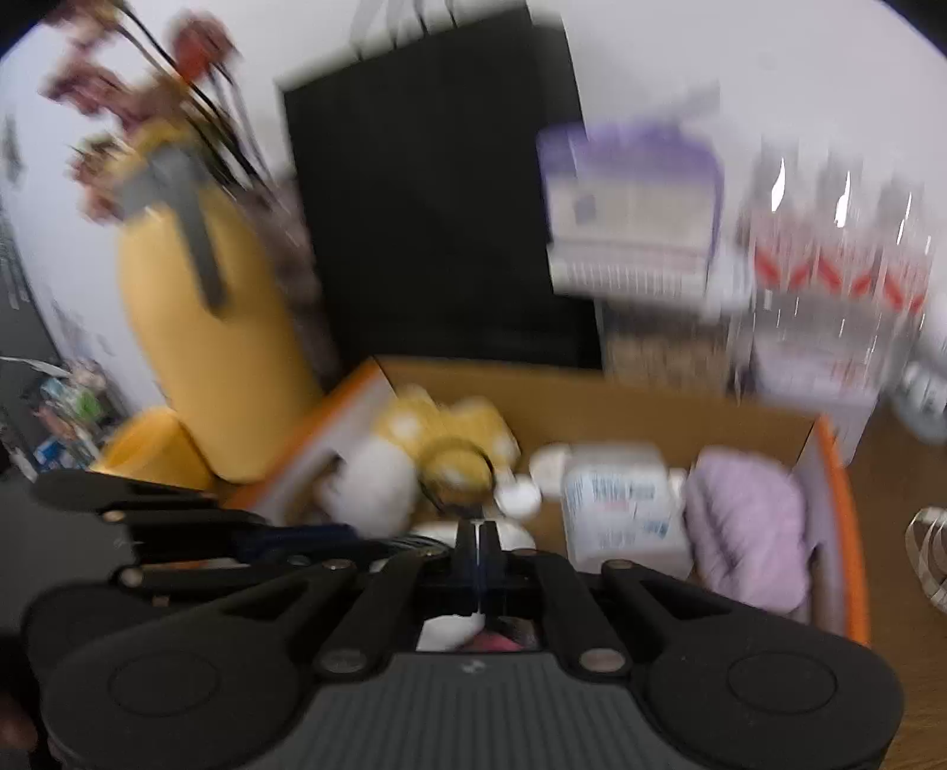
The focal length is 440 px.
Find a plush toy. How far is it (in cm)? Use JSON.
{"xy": [373, 493], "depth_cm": 26.5}
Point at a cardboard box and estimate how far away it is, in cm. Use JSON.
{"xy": [544, 404], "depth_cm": 29.7}
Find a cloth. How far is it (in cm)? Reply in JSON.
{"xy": [744, 514], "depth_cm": 20.0}
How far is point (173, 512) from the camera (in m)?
0.150
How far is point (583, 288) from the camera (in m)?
0.255
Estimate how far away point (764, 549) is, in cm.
18.3
